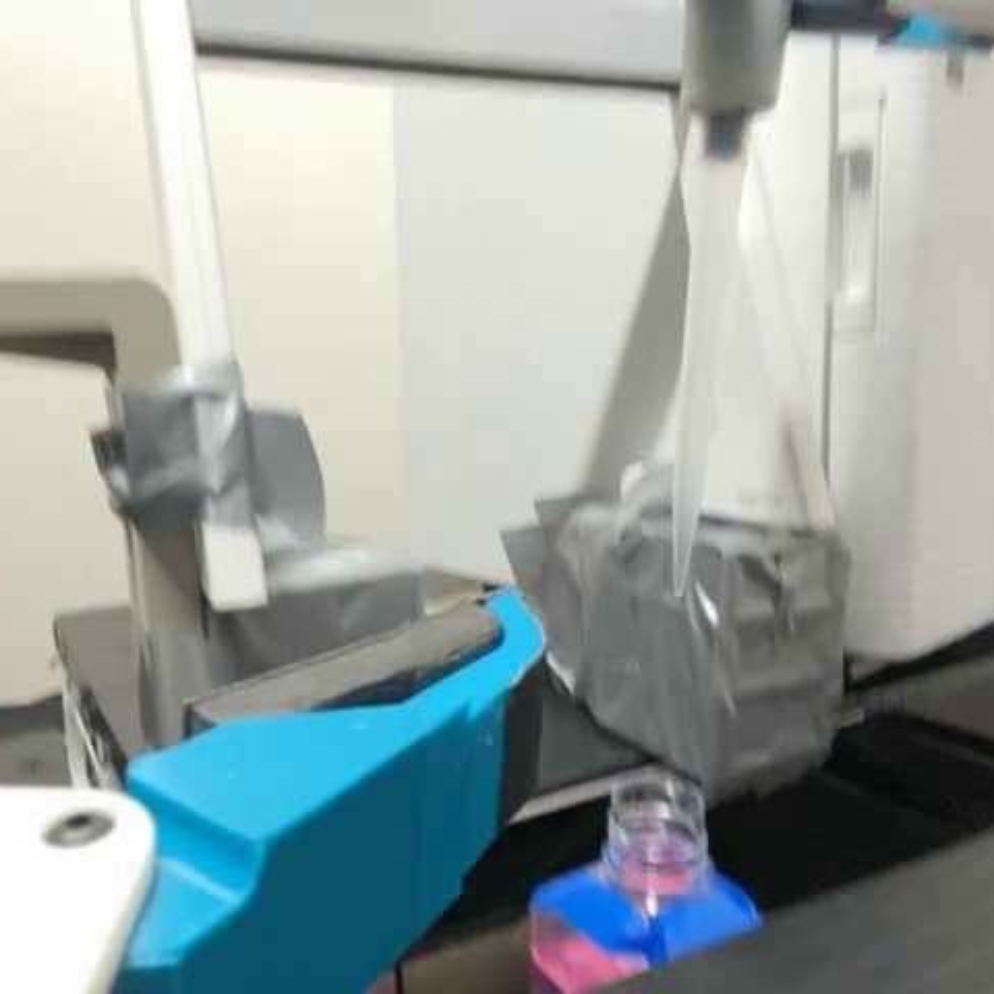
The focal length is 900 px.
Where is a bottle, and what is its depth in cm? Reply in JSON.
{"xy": [642, 910], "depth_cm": 32.3}
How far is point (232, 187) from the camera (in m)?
0.92
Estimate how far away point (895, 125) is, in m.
0.44
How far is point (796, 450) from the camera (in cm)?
42.8
